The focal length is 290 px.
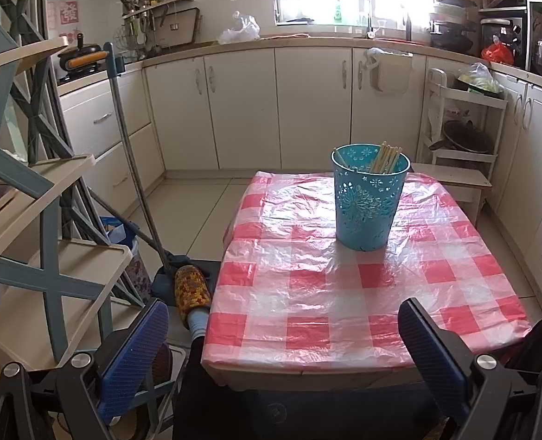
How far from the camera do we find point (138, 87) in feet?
4.384

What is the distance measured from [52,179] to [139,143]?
1306 millimetres

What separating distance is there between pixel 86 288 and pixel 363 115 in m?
1.367

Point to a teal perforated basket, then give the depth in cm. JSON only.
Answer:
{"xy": [369, 204], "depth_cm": 42.6}

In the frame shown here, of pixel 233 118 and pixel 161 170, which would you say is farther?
pixel 161 170

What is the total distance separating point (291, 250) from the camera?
50.4cm

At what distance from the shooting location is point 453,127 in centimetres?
112.8

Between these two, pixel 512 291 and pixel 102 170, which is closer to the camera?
pixel 512 291

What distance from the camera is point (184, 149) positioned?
63.39 inches

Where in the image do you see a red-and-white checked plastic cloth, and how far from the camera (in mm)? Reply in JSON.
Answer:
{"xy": [357, 286], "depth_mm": 422}

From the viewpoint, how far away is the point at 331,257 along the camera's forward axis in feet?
1.585

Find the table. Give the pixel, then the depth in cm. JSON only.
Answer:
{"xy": [311, 376], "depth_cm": 31.2}

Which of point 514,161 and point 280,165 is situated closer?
point 514,161

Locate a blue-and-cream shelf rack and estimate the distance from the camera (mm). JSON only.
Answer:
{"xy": [37, 207], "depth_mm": 229}

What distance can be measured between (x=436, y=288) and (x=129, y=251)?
1.625ft

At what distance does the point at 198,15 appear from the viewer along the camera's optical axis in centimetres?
153.7

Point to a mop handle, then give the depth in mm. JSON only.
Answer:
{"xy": [135, 170], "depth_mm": 635}

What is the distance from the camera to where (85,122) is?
1000 mm

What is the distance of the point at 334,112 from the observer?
133.2 cm

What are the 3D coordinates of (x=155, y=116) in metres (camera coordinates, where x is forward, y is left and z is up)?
(1.503, 0.682, 0.609)

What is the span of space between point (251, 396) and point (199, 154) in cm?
142.9

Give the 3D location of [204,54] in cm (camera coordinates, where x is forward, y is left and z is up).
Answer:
(126.3, 34.7, 84.6)
